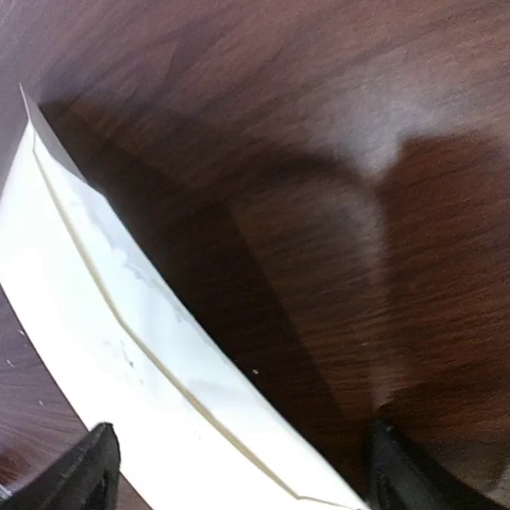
Query: Tell me the sideways offset of the envelope located at (x=133, y=361) relative to the end effector.
Result: Just about 4.3 centimeters left.
Query: what's the forward distance to the envelope located at (x=133, y=361) from the fingertips along the gripper's pointing direction
Result: That'd be 4.5 centimeters.
